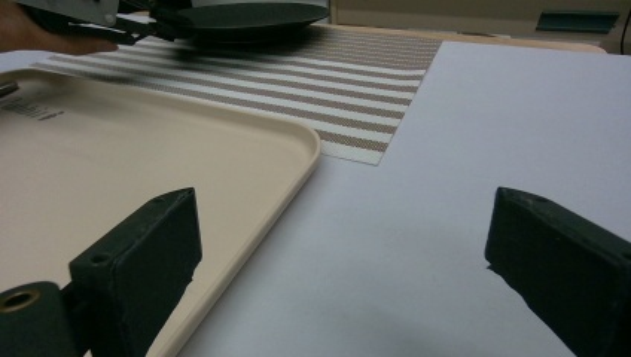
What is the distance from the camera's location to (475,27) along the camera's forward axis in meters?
1.241

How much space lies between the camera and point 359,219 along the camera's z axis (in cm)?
17.5

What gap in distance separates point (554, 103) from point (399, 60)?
14.4 cm

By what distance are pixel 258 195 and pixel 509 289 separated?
13.4 centimetres

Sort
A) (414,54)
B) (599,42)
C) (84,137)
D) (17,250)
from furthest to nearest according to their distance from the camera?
(599,42) > (414,54) > (84,137) > (17,250)

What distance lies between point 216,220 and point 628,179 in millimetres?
237

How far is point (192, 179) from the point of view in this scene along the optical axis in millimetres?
204

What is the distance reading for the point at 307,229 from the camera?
172 millimetres

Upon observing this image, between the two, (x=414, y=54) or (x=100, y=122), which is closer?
(x=100, y=122)

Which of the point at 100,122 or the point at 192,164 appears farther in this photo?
the point at 100,122

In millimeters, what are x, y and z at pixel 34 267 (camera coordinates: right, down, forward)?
(-140, 44, 160)

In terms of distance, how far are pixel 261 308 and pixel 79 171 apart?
0.552 feet

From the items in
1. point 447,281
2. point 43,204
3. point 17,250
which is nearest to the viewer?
point 447,281

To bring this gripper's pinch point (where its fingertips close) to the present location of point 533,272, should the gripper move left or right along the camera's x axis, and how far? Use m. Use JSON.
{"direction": "right", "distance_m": 0.043}

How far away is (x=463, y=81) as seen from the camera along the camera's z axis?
290 mm

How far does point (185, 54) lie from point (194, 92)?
0.375 ft

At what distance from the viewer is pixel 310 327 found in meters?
0.132

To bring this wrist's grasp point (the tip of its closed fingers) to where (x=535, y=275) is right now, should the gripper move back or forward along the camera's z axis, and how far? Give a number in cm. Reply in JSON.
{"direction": "back", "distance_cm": 3.6}

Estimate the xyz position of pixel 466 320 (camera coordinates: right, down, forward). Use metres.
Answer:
(0.062, 0.058, 0.131)

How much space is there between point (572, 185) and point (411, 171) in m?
0.091

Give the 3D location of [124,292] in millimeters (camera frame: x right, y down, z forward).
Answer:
(-35, 21, 59)

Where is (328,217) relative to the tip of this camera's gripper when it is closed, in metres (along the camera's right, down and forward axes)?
(-0.002, 0.015, 0.065)

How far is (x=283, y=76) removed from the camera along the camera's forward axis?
1.042 feet

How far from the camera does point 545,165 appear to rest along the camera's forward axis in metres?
0.199

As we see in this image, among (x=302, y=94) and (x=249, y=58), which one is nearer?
(x=302, y=94)

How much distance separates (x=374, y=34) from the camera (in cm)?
39.8

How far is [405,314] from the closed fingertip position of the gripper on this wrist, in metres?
0.062
